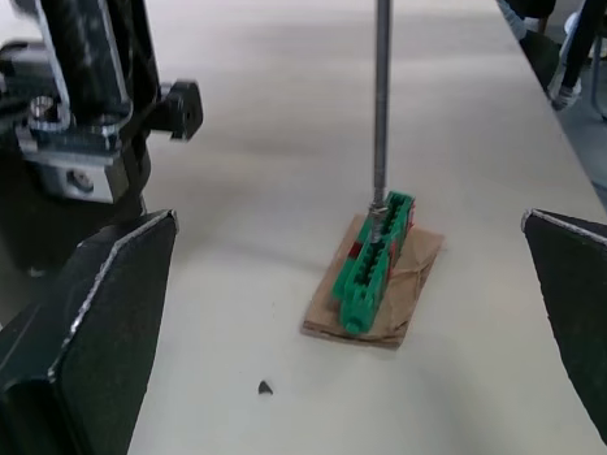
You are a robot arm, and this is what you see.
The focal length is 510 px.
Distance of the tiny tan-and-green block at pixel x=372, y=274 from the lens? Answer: approx. 140 mm
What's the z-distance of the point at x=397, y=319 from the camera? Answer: approx. 142 mm
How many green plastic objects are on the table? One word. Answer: One
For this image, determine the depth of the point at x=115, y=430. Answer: approx. 73 mm
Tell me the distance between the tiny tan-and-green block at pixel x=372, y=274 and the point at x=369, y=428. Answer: approx. 39 mm
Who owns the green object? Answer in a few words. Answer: Can't tell from the photo.
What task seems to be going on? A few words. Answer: Working on a small green part with a thin metal rod
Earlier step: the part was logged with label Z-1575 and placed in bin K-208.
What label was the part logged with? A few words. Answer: Label Z-1575
